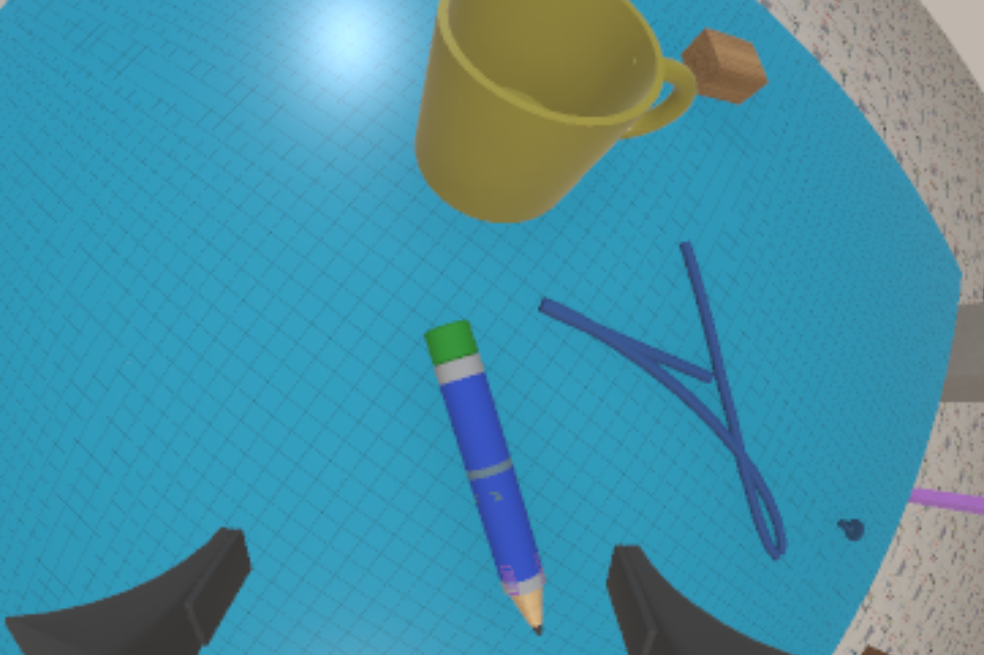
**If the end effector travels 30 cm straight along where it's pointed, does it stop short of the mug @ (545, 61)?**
no

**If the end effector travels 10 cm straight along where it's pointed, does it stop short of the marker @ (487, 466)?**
no

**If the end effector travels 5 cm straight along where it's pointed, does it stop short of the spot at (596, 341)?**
yes

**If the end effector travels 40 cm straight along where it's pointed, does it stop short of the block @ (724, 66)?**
no

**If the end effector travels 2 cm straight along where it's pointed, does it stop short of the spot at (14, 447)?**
yes

